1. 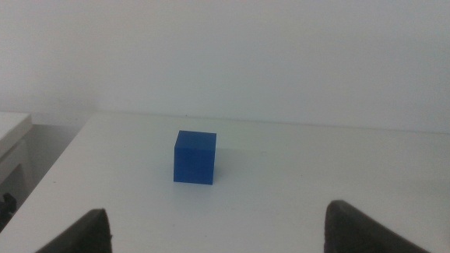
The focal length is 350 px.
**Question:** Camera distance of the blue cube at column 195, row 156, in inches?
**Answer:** Roughly 17.3 in.

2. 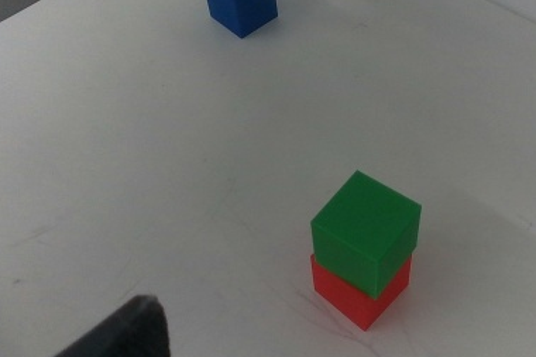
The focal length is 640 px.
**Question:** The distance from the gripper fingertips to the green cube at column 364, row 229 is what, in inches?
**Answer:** The gap is 10.4 in.

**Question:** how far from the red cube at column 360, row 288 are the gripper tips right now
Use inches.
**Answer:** It's 12.0 in.

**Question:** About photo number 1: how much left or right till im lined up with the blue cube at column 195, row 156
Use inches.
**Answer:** Best guess: 0.8 in to the left.

